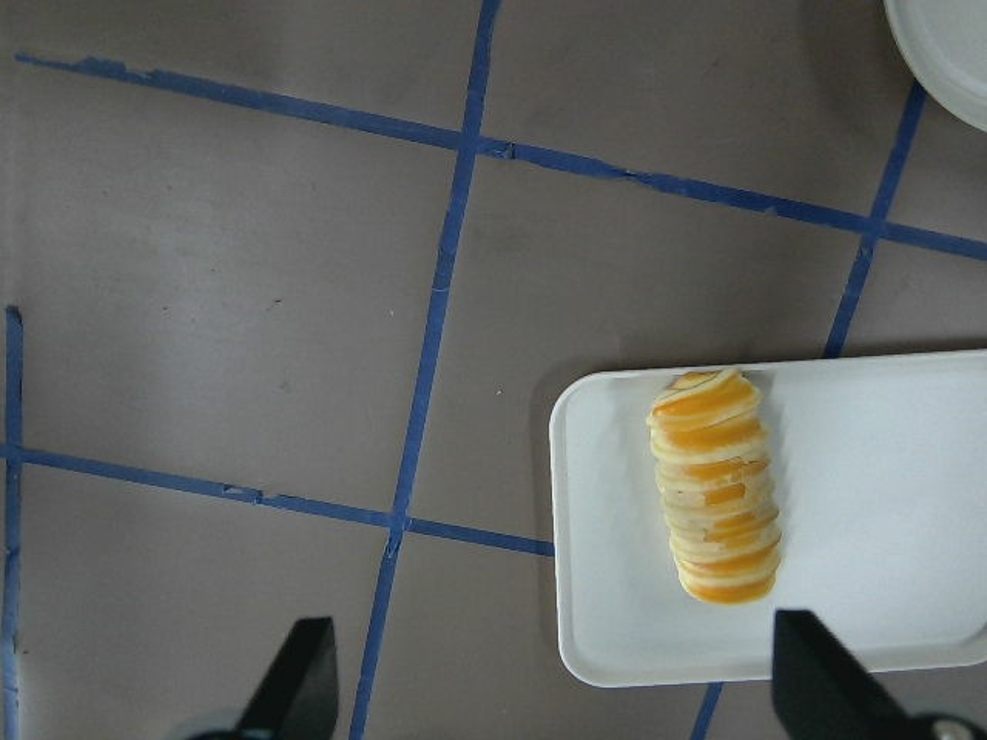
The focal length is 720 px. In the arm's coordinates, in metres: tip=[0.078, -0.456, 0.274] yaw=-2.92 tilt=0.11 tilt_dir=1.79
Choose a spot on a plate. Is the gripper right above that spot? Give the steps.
Plate: pixel (879, 461)
Going straight down, the gripper lands at: (517, 366)
Error right in the image ≈ 0.224 m
Error up in the image ≈ -0.066 m
Image right, in the arm's axes = (cos(yaw), sin(yaw)) = (cos(-2.92), sin(-2.92)) = (-0.976, -0.220)
Image up, in the arm's axes = (-sin(yaw), cos(yaw)) = (0.220, -0.976)
Move = error right × image right + error up × image up = 0.224 × (-0.976, -0.220) + (-0.066) × (0.220, -0.976) = (-0.233, 0.015) m
New position = tip + move = (0.078, -0.456) + (-0.233, 0.015) = (-0.155, -0.441) m
Distance to move = √((-0.233)² + 0.015²) = 0.233 m
Lined up (within 0.02 m)? 0.233 ≥ 0.02, so no
